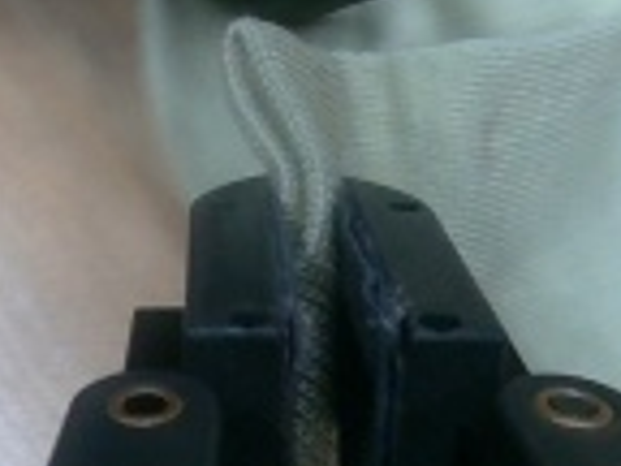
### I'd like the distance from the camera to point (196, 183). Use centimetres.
around 13.0 cm

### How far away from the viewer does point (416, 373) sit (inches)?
around 2.9 in

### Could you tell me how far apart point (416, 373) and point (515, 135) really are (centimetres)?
around 5.5 cm

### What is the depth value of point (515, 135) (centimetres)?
around 12.0 cm

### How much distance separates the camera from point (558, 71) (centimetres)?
around 12.6 cm

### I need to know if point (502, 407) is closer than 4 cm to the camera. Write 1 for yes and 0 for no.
0

